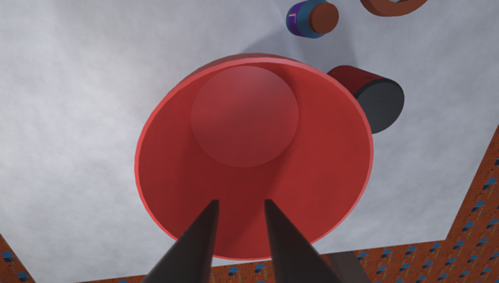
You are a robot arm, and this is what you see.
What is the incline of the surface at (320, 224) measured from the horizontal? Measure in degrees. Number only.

89

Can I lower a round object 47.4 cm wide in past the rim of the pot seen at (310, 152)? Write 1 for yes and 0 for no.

0

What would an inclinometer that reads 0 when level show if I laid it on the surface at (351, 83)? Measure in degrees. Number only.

90

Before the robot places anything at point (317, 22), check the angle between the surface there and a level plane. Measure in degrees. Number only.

0

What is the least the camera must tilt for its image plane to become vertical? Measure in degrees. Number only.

63

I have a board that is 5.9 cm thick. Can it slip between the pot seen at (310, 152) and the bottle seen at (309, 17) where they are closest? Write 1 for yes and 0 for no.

0

